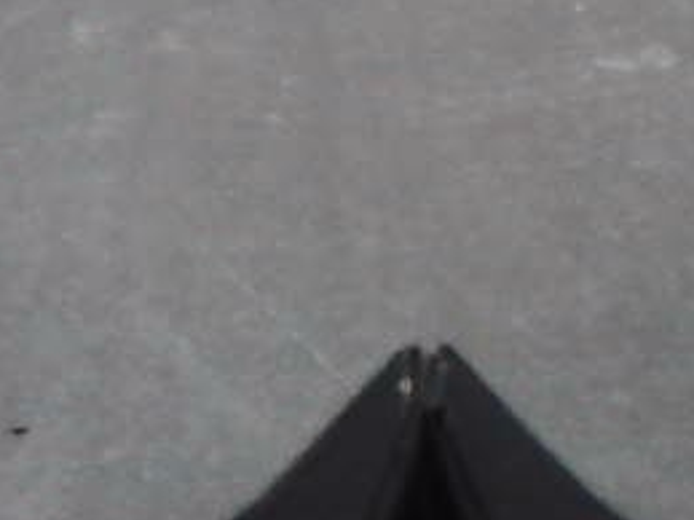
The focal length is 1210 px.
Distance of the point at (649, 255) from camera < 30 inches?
yes

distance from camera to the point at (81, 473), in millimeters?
roughly 279 millimeters

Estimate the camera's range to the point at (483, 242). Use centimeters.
roughly 34.9 centimeters

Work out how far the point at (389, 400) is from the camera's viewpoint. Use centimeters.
roughly 11.6 centimeters

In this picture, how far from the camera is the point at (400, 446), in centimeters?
roughly 10.7 centimeters

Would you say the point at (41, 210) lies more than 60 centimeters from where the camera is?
no

